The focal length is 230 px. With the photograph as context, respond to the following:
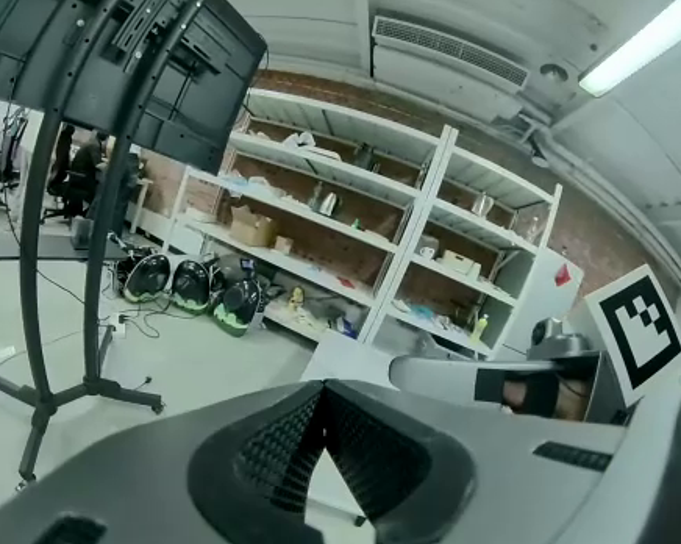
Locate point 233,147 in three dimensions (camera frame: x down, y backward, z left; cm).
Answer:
(-140.4, -233.2, 117.8)

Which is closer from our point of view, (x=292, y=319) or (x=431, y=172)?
(x=431, y=172)

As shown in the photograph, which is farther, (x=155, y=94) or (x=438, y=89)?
(x=438, y=89)

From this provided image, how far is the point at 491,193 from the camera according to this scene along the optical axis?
207.8 cm

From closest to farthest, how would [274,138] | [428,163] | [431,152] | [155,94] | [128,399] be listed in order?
[155,94] → [128,399] → [431,152] → [428,163] → [274,138]

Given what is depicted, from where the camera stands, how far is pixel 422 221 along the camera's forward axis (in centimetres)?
166.8

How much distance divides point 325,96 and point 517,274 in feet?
8.515

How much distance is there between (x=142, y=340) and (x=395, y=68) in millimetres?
2926

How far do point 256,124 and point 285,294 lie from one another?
1.960 metres

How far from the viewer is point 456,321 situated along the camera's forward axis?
7.525ft

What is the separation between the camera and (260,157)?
2372 millimetres

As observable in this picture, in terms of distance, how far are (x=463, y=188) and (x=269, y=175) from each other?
2.032 m

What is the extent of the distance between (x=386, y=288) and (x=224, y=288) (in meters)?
1.301

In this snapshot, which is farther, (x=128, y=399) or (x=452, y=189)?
(x=452, y=189)

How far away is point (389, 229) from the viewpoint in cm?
236.0

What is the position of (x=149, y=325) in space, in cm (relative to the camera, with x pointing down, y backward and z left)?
(35.1, -123.2, 121.4)

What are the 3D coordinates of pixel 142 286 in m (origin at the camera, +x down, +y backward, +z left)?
(0.103, -1.300, 1.325)

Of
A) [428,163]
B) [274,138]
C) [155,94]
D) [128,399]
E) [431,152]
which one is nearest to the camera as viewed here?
[155,94]

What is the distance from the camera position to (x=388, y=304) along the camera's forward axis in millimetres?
1745

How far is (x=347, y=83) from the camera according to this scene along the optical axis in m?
2.229

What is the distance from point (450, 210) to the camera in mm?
1646

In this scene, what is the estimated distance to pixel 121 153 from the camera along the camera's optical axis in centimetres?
46.6

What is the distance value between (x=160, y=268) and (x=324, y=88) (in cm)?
245.5
